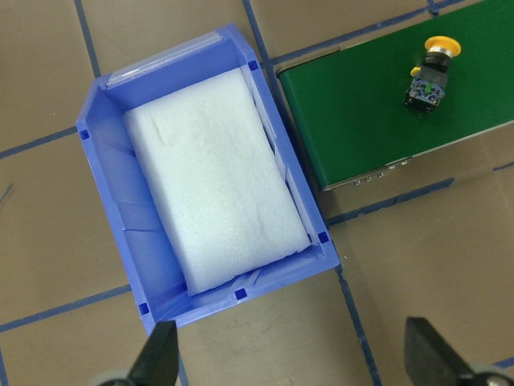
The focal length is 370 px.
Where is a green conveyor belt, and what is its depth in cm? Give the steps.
Location: (345, 96)
Endpoints: (394, 33), (434, 147)
Size in the image = √((434 - 394)² + (147 - 33)²) = 121 px
Real size ≈ 14.6 cm
Depth = focal length · real size / size in the image = 370 · 14.6 / 121 = 44.6 cm
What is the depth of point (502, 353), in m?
0.467
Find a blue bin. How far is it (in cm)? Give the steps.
Location: (156, 277)
Endpoints: (107, 214), (289, 142)
Size in the image = √((289 - 107)² + (214 - 142)²) = 196 px
Real size ≈ 20.1 cm
Depth = focal length · real size / size in the image = 370 · 20.1 / 196 = 37.9 cm
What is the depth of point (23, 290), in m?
0.509
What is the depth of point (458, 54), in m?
0.424
